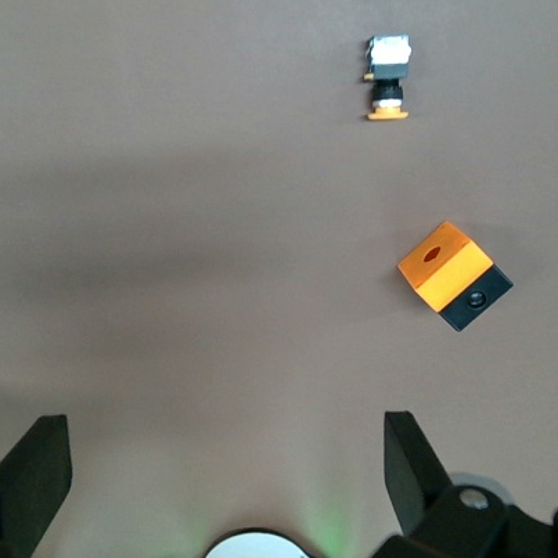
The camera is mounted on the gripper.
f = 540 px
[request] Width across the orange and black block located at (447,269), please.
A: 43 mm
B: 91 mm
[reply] B
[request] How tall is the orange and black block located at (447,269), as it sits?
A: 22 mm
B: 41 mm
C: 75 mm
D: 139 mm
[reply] C
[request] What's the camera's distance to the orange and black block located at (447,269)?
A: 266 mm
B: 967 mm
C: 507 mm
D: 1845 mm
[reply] C
